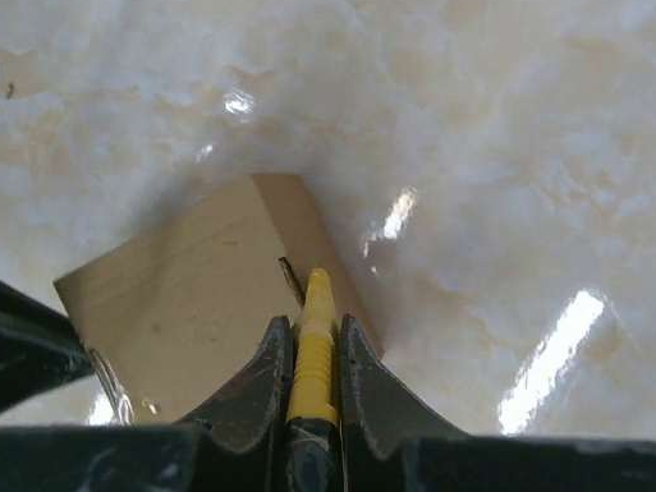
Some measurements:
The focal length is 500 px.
est. distance the surface at <633, 67> to the box at <182, 295>: 22.0 centimeters
measured distance the surface at <517, 350> to the surface at <464, 283>: 4.1 centimeters
the surface at <35, 100> to the surface at <359, 118> straight line: 19.5 centimeters
the box at <182, 295> depth (from camera): 21.6 centimeters
